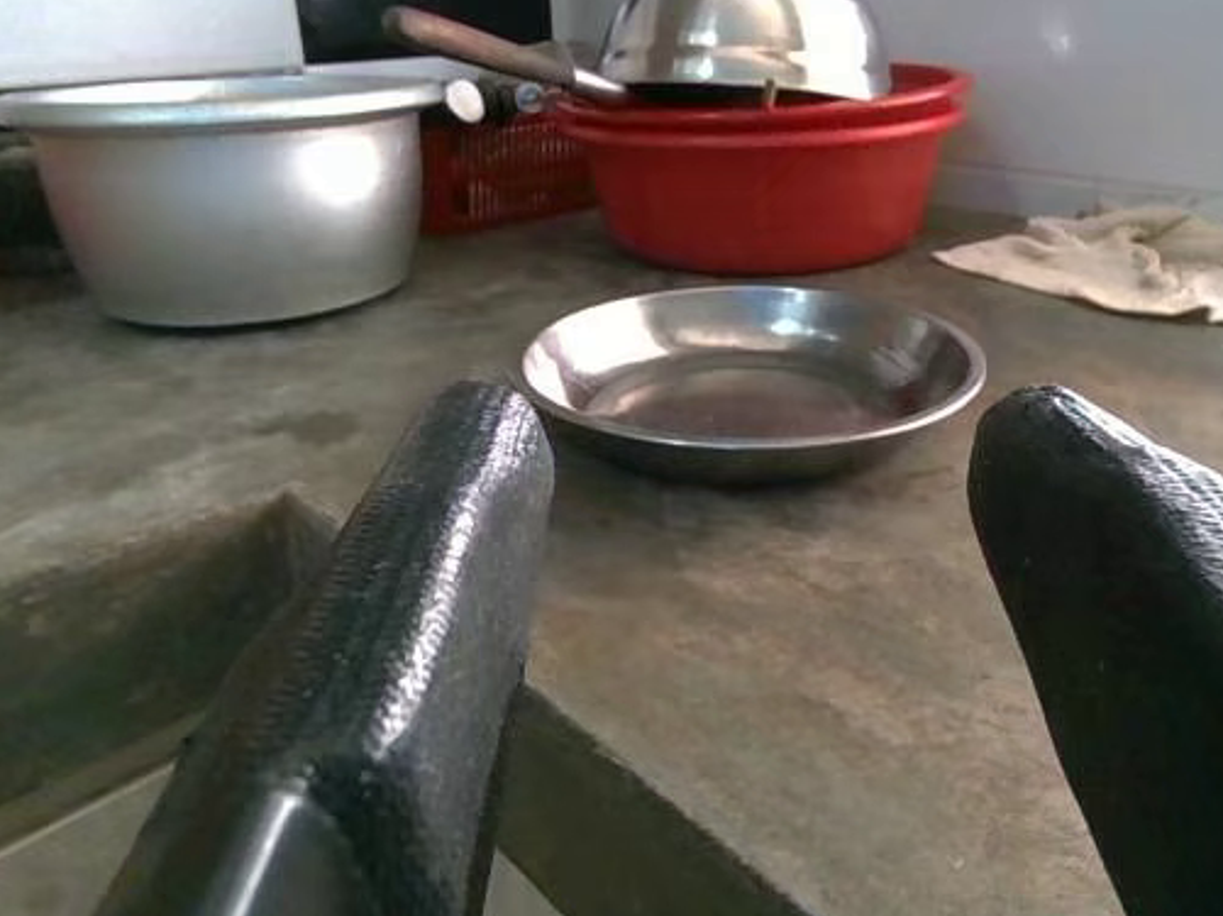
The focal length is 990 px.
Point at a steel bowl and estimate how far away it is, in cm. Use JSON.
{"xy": [718, 384], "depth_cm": 43.7}
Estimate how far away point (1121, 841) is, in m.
0.07
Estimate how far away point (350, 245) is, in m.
0.55
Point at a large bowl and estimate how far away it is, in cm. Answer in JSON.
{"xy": [216, 201], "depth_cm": 50.0}
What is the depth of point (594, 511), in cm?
33.8
